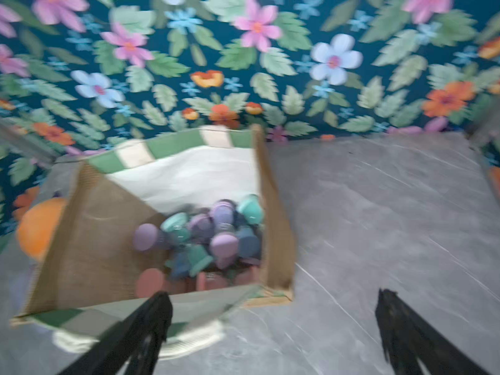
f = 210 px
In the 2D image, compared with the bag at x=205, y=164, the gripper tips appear lower.
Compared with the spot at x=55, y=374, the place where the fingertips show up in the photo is higher.
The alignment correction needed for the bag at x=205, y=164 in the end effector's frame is 96 mm left and 30 mm down.
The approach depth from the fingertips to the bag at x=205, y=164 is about 235 mm.
